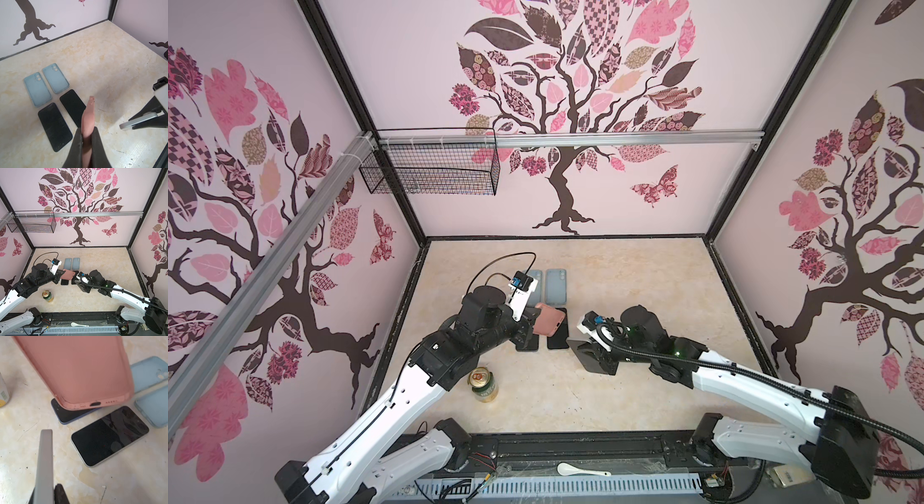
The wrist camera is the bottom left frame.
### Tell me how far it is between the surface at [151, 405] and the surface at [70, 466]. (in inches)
I'd say 8.8in.

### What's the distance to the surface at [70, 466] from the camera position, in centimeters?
I'd estimate 26.2cm.

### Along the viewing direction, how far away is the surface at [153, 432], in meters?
It's 0.321m away.

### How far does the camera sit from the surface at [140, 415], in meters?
0.336m, roughly.

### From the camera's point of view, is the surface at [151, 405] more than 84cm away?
no

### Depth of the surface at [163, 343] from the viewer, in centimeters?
Depth: 46.4cm.

